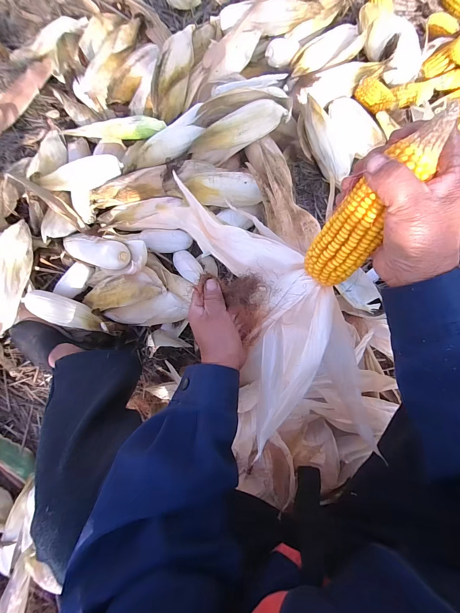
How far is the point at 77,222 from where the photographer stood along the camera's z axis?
636mm

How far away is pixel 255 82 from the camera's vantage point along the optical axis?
58.8 centimetres

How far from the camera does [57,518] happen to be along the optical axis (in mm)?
278

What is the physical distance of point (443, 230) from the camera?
8.18 inches

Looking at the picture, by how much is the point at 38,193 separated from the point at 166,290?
325mm

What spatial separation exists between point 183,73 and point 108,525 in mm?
770

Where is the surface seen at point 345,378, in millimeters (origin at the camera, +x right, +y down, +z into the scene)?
(138, 86, 345)

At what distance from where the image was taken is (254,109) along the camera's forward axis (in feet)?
1.82

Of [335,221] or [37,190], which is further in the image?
[37,190]

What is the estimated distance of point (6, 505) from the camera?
1.882ft

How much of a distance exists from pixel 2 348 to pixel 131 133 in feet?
1.78

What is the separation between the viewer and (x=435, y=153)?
0.21 m

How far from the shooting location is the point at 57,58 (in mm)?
675

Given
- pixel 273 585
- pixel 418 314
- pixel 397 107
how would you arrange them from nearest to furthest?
pixel 418 314 → pixel 273 585 → pixel 397 107

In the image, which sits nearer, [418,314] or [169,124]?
[418,314]

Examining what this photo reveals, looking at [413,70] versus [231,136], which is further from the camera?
[413,70]

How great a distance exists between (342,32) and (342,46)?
32mm

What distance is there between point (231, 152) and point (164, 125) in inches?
5.77

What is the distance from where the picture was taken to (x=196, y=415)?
0.30 meters

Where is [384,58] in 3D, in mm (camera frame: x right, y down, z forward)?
(347, -556, 649)

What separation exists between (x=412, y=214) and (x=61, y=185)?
656 mm

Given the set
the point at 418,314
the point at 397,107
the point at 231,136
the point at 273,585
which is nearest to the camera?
the point at 418,314

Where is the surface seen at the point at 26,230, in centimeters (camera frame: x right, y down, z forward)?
(-43.5, -16.3, 61.7)
